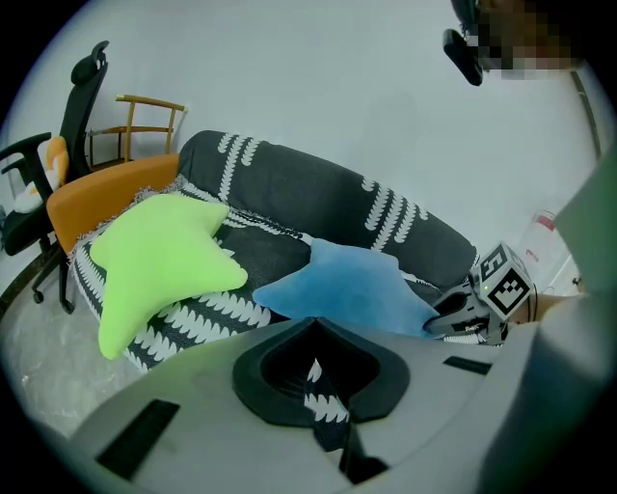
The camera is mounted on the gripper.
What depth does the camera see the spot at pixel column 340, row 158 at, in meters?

0.488

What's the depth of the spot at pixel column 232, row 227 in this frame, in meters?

0.425

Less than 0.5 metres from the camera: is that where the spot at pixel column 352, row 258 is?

yes

